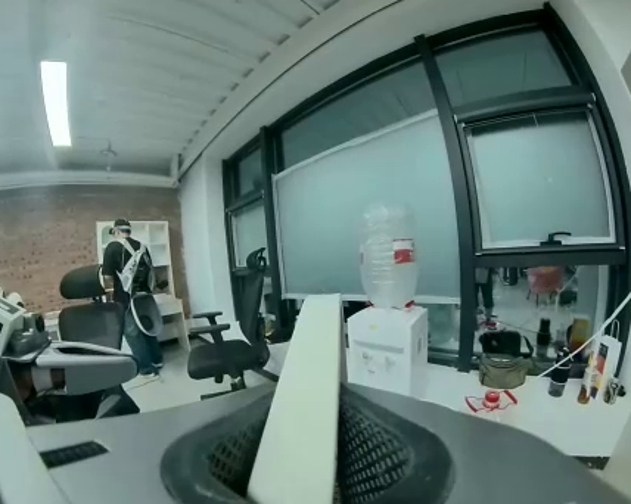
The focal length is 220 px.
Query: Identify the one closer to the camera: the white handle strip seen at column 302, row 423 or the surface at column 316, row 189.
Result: The white handle strip seen at column 302, row 423
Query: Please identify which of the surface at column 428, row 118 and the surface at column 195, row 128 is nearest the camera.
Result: The surface at column 428, row 118
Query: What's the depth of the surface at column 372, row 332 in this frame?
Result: 2.9 feet
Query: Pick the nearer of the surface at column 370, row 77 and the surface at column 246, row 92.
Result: The surface at column 370, row 77
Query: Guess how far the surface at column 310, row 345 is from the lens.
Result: 0.3 feet
